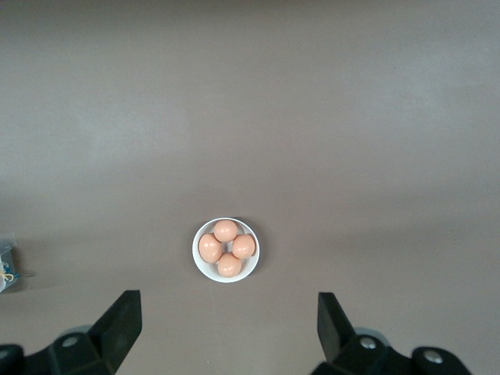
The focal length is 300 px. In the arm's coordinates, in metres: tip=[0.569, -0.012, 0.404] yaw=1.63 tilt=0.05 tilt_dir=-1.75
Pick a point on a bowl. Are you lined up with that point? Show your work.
Bowl: pixel (208, 269)
Going straight down, the gripper lands at: (253, 198)
Offset right in the picture ≈ -0.082 m
Offset up in the picture ≈ -0.125 m
Picture right, in the arm's axes = (cos(yaw), sin(yaw)) = (cos(1.63), sin(1.63)) = (-0.059, 0.998)
Picture up, in the arm's axes = (-sin(yaw), cos(yaw)) = (-0.998, -0.059)
Move = offset right × picture right + offset up × picture up = -0.082 × (-0.059, 0.998) + (-0.125) × (-0.998, -0.059) = (0.130, -0.074) m
New position = tip + move = (0.569, -0.012) + (0.130, -0.074) = (0.699, -0.086) m
Distance to move = √(0.130² + (-0.074)²) = 0.150 m
Lined up (within 0.02 m)? 0.150 ≥ 0.02, so no
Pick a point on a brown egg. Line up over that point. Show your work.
Brown egg: pixel (211, 248)
Going straight down, the gripper lands at: (253, 198)
Offset right in the picture ≈ -0.074 m
Offset up in the picture ≈ -0.083 m
Picture right, in the arm's axes = (cos(yaw), sin(yaw)) = (cos(1.63), sin(1.63)) = (-0.059, 0.998)
Picture up, in the arm's axes = (-sin(yaw), cos(yaw)) = (-0.998, -0.059)
Move = offset right × picture right + offset up × picture up = -0.074 × (-0.059, 0.998) + (-0.083) × (-0.998, -0.059) = (0.087, -0.069) m
New position = tip + move = (0.569, -0.012) + (0.087, -0.069) = (0.656, -0.081) m
Distance to move = √(0.087² + (-0.069)²) = 0.111 m
Lined up before the move (within 0.02 m)? 0.111 ≥ 0.02, so no
